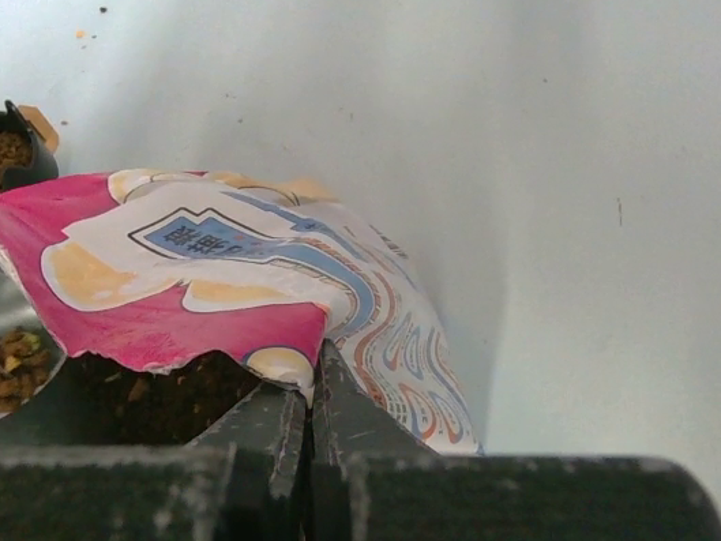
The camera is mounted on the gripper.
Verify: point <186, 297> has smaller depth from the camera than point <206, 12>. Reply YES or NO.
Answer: YES.
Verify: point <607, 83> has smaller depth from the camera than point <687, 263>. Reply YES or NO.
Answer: NO.
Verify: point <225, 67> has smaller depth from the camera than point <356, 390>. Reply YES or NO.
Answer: NO.
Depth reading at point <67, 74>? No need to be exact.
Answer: It's about 59cm away.
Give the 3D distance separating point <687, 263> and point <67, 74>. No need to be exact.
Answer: Roughly 60cm.
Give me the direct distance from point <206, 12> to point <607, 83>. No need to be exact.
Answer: Roughly 41cm in a straight line.
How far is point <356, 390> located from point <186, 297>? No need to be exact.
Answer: Straight line: 6cm.
